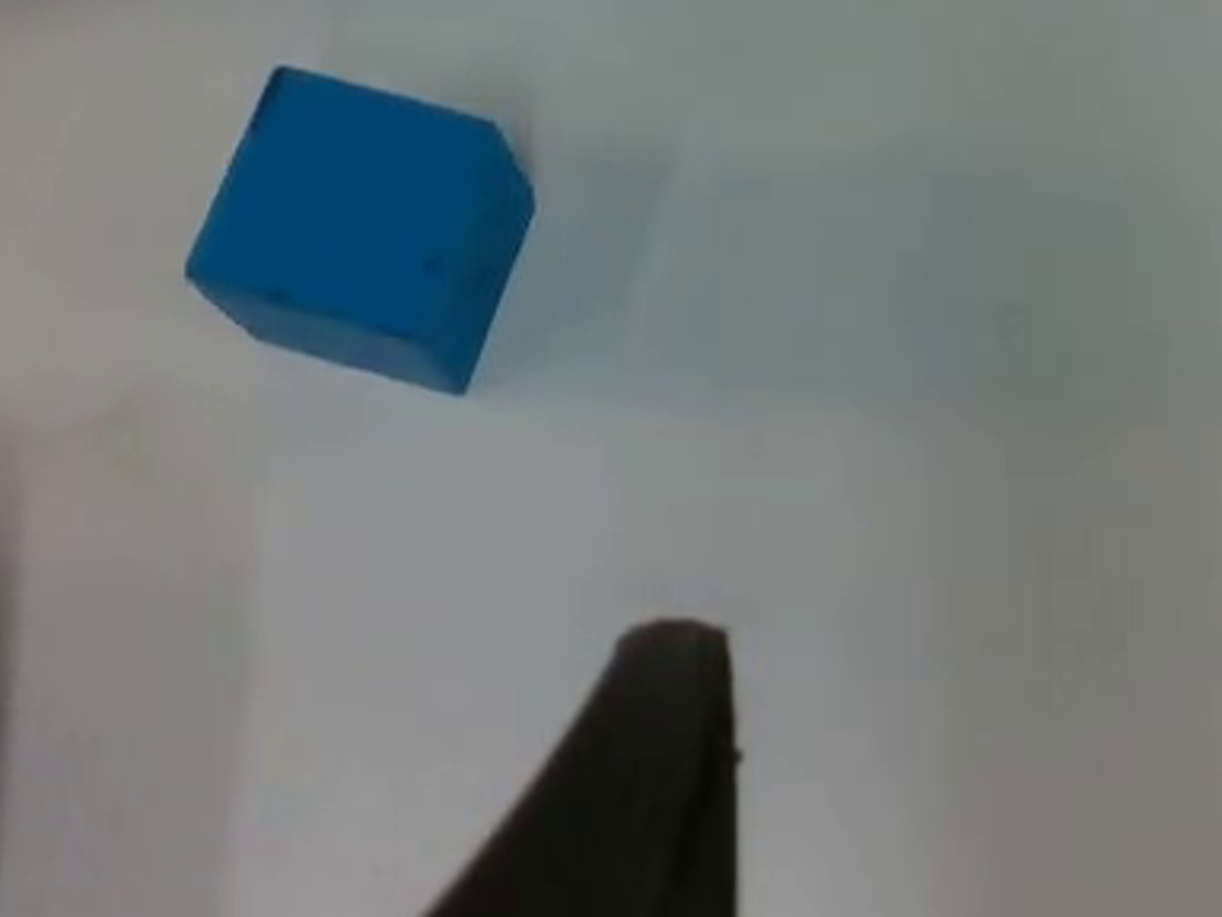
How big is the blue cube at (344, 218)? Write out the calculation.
True span ≈ 6.4 cm
Edges: (227, 175), (507, 280)
Apparent span = √((507 - 227)² + (280 - 175)²) = 299 px
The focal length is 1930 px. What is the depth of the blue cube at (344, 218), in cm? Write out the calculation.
Distance = focal length × true span / apparent span = 1930 × 6.4 / 299 = 41.3 cm
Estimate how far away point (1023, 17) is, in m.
0.46
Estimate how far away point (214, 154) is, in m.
0.45
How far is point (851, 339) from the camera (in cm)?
42.9
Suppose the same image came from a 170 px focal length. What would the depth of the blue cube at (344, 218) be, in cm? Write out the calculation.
Distance = focal length × true span / apparent span = 170 × 6.4 / 299 = 3.6 cm
